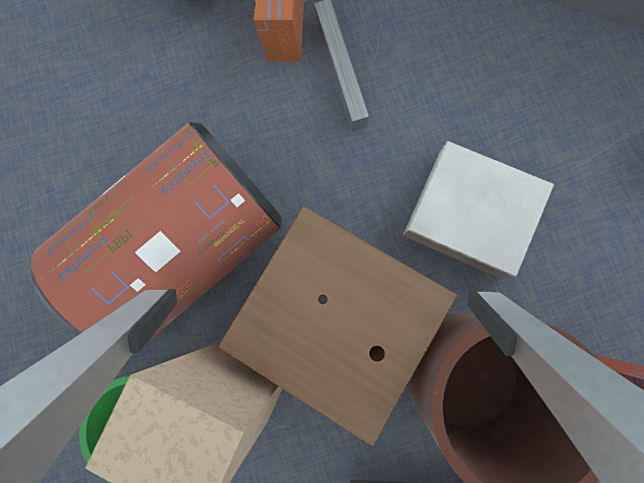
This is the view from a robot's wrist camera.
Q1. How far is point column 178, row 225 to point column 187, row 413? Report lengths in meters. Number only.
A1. 0.087

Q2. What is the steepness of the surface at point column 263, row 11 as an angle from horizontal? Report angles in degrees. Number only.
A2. 0

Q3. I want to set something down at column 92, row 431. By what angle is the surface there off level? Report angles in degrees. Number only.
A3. 89

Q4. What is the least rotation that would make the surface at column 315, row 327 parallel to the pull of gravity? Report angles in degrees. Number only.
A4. 90

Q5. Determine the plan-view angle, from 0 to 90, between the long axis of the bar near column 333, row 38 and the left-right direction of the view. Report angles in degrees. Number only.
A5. 74

